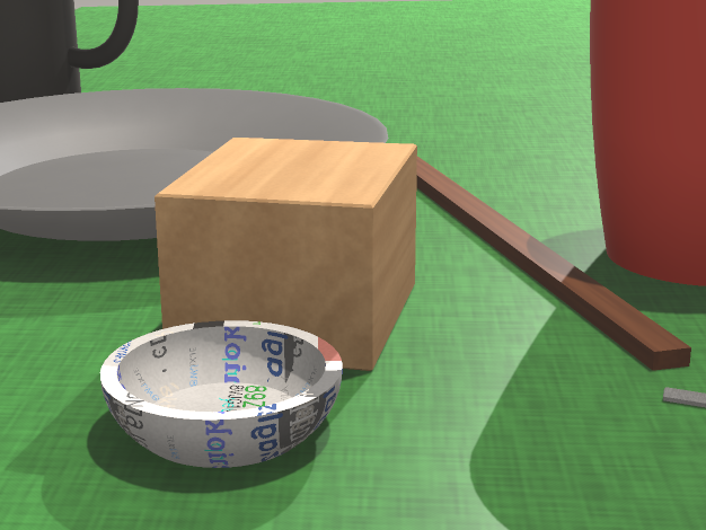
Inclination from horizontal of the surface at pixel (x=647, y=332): 0 degrees
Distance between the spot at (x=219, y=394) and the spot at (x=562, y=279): 0.111m
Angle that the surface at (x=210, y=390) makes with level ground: 0 degrees
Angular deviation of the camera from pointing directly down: 71 degrees
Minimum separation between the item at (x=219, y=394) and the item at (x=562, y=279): 0.077m
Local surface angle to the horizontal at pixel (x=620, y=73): 86 degrees
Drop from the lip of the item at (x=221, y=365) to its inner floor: 0.012m
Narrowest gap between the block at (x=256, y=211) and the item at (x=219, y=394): 0.010m
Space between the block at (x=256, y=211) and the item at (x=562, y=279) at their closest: 0.034m
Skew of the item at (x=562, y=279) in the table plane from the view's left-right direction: 74 degrees
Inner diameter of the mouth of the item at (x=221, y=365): 0.044m
